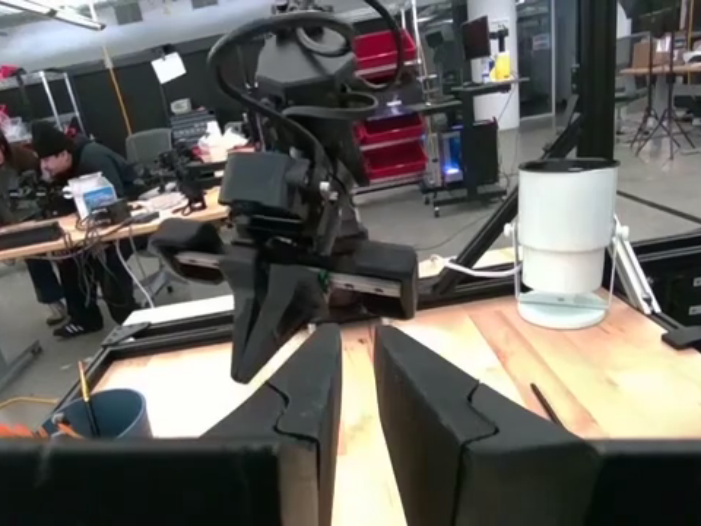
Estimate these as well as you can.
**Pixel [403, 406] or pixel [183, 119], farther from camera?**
pixel [183, 119]

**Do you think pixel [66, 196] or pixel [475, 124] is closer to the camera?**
pixel [66, 196]

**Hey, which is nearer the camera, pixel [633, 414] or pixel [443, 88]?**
pixel [633, 414]

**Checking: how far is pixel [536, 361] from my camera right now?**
approximately 0.54 metres

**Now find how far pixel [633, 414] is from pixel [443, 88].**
approximately 3.82 metres

